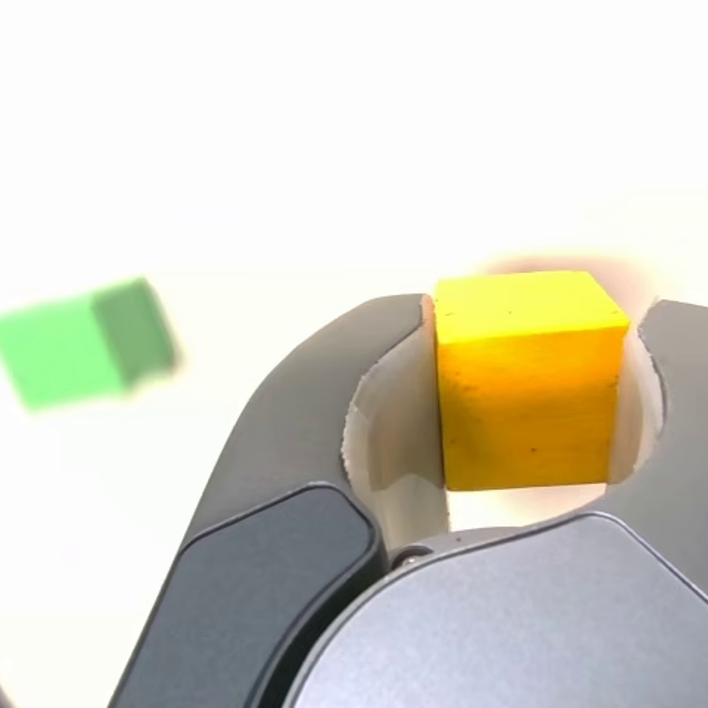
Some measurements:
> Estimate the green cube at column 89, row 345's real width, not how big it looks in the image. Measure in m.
0.034
